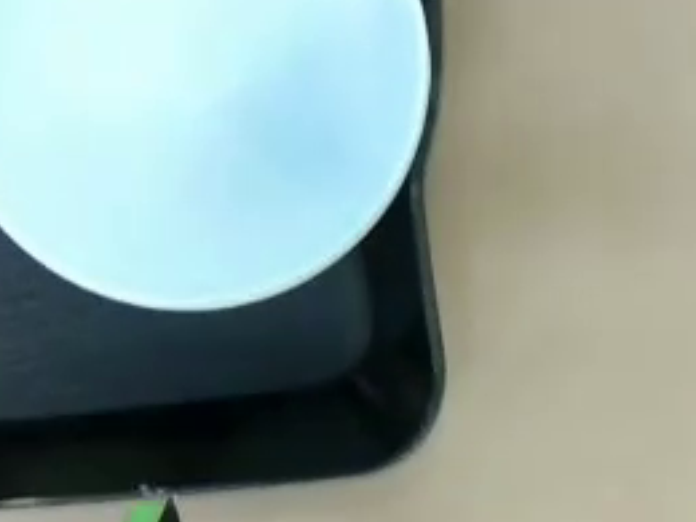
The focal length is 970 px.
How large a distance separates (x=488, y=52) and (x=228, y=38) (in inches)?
3.32

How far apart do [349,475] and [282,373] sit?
4.0cm

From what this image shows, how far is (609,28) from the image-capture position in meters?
0.26

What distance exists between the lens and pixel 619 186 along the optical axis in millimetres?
277

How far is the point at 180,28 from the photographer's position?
0.21m

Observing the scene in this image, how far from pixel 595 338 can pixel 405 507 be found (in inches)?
3.50

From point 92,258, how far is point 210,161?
0.124 ft

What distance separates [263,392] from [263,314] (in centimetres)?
2.8

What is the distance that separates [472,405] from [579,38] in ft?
0.40

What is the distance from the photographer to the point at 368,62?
0.21 m

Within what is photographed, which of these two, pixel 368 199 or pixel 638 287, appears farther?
pixel 638 287

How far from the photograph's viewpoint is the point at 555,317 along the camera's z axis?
0.967 ft

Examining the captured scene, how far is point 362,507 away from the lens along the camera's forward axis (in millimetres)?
328

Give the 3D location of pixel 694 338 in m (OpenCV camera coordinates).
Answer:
(0.110, 0.025, 0.296)

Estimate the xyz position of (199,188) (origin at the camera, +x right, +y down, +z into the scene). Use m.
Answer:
(-0.035, -0.017, 0.224)

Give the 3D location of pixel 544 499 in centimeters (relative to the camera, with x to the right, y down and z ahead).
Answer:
(6.7, 8.2, 32.3)

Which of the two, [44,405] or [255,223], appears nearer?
[255,223]

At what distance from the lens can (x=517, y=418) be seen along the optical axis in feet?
1.02

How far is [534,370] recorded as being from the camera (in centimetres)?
30.3

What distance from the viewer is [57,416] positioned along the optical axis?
1.031 feet
